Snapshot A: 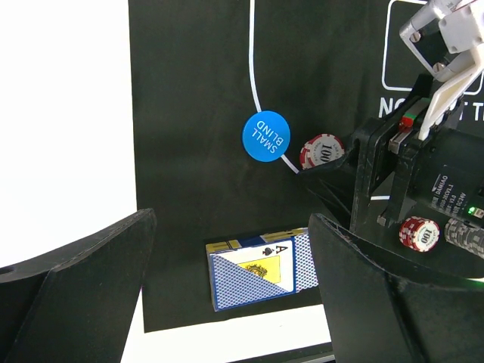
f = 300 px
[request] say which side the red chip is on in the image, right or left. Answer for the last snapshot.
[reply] Right
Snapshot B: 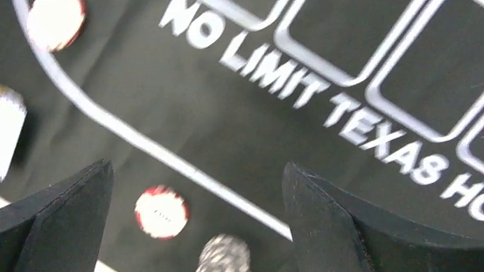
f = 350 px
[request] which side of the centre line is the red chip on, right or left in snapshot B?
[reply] Left
